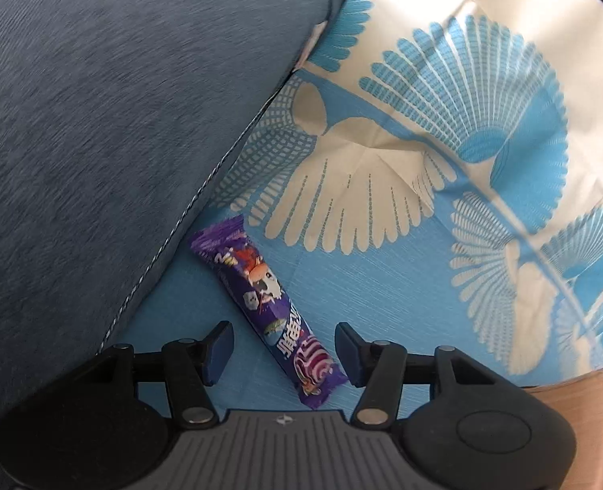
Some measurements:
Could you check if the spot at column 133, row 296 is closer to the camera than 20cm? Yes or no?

Yes

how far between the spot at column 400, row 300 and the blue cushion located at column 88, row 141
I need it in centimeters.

I'd say 22.2cm.

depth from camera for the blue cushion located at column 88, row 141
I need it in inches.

I'd estimate 2.1in.

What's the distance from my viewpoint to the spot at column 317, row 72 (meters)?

Approximately 0.227m.

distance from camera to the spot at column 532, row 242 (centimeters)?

It's roughly 28.3cm from the lens.

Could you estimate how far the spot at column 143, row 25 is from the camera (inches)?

Somewhere near 2.3in.

